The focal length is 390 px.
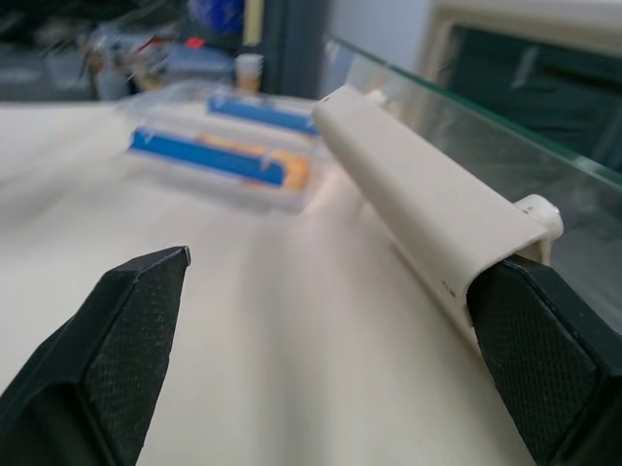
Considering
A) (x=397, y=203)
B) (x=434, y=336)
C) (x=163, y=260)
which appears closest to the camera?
(x=163, y=260)

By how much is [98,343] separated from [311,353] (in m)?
0.175

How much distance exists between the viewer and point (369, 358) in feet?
0.731

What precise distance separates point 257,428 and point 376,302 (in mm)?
118

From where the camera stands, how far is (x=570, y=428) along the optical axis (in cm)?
6.1

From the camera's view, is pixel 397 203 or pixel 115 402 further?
pixel 397 203

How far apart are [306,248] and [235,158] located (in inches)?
3.83

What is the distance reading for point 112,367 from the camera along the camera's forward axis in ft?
0.200

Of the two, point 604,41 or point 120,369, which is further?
point 604,41

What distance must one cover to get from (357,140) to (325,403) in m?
0.133

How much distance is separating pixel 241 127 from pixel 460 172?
1.213 ft

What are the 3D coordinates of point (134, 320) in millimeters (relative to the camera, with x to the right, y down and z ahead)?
(-31, 16, 68)

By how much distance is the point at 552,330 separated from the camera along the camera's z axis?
64 mm

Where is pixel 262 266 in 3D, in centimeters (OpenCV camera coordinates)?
(-3.2, 2.6, 28.6)

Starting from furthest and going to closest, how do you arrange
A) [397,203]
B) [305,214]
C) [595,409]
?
[305,214], [397,203], [595,409]

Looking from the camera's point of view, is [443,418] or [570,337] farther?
[443,418]

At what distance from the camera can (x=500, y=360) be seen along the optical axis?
3.06 inches

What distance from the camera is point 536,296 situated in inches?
2.64

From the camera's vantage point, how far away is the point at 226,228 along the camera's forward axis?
325mm

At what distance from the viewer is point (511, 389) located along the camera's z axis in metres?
0.075

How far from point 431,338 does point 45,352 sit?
0.730ft

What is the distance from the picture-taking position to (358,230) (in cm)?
34.3

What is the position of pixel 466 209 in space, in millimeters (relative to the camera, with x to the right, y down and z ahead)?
(40, -6, 97)
